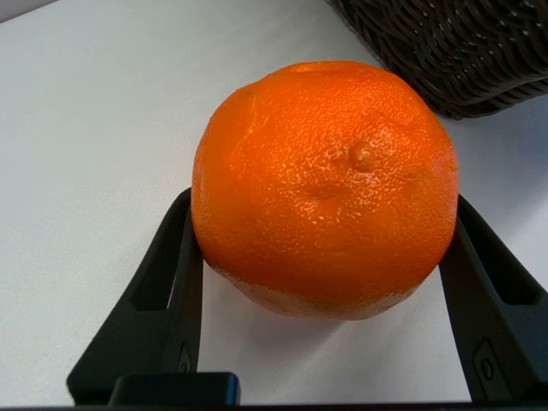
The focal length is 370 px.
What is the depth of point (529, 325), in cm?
7.4
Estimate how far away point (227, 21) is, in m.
0.183
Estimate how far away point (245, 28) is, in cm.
18.4
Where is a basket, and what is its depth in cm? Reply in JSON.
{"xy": [484, 53], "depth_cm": 13.1}
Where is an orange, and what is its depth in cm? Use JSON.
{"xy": [324, 183], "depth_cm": 7.6}
